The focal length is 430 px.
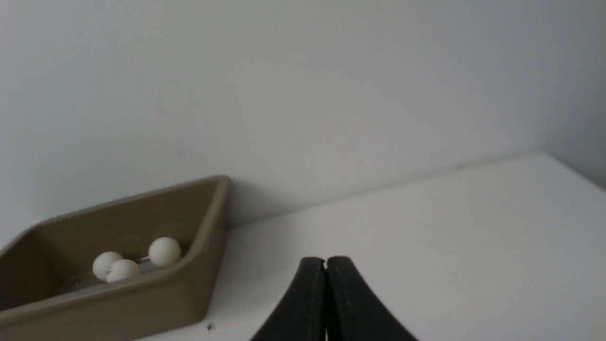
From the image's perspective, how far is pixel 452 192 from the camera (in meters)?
0.571

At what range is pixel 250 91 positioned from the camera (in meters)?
0.565

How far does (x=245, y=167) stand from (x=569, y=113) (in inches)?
18.01

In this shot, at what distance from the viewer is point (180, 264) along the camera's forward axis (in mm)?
409

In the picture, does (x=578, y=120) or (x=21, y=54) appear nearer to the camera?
(x=21, y=54)

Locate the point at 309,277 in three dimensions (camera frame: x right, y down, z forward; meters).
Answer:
(-0.001, 0.023, 0.101)

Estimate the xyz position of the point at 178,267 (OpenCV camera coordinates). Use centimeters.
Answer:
(-12.7, 8.4, 40.6)

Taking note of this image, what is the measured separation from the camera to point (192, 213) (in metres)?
0.608

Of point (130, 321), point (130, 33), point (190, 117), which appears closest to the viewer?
point (130, 321)

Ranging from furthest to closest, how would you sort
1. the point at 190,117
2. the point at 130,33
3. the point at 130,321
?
the point at 190,117
the point at 130,33
the point at 130,321

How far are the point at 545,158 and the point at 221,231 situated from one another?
454 mm

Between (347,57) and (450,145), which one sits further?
(450,145)

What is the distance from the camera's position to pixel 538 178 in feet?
1.821

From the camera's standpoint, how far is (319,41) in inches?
21.30

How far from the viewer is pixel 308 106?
1.897ft

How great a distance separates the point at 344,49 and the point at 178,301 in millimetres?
356

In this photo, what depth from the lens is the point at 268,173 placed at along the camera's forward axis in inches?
24.36

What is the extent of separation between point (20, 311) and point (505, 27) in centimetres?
62.5

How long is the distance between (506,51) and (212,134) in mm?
403

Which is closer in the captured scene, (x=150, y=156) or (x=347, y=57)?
(x=347, y=57)

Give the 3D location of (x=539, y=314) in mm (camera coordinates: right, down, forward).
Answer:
(189, 113, 358)

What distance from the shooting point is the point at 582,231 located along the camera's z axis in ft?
1.447

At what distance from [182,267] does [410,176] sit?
36.3 centimetres
